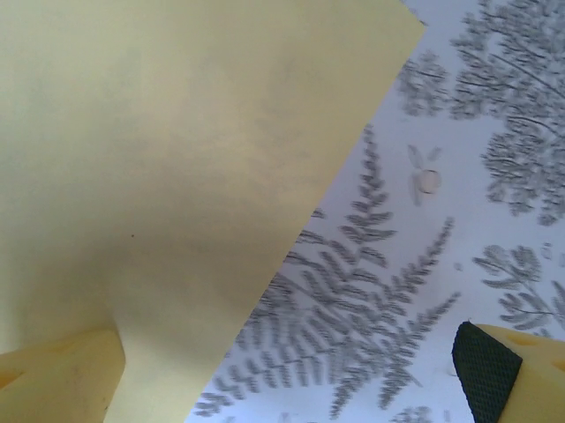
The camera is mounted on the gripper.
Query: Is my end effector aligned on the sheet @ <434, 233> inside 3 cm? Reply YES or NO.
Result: NO
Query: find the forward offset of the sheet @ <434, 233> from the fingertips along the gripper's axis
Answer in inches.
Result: 1.1
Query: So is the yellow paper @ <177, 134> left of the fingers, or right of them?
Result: left
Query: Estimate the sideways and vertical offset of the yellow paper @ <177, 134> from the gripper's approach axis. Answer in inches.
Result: left by 1.1, then up by 2.1
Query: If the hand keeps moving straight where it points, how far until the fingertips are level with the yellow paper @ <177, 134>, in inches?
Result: 0.6
